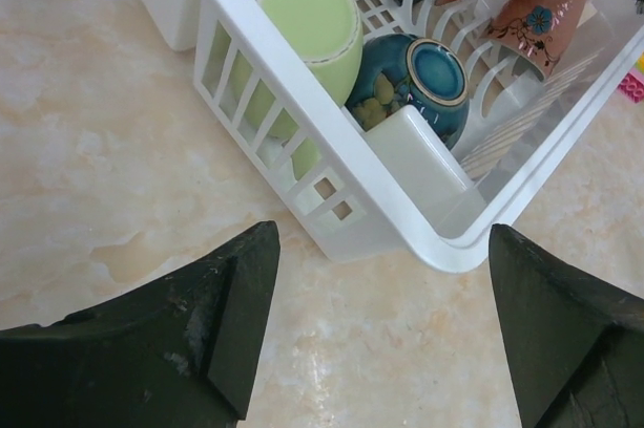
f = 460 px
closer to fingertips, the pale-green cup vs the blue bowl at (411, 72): The pale-green cup.
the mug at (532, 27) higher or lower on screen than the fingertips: Higher.
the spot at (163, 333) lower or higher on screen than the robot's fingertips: Lower.
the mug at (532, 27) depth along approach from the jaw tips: 11.9 inches.
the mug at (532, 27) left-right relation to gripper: Right.
